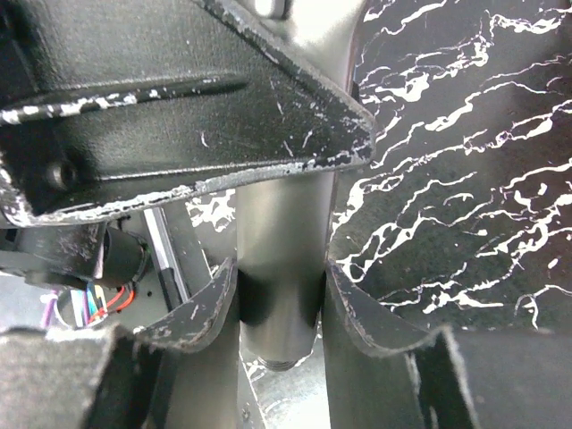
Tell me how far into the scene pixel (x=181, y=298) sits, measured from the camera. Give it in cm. I'd estimate 37.7 cm.
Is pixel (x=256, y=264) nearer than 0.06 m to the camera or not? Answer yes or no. no
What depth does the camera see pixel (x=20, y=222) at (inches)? Roughly 2.9 in.
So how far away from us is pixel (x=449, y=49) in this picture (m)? That's 0.390 m.
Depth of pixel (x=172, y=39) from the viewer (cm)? Somewhere near 6.7 cm.
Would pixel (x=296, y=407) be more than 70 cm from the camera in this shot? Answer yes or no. no
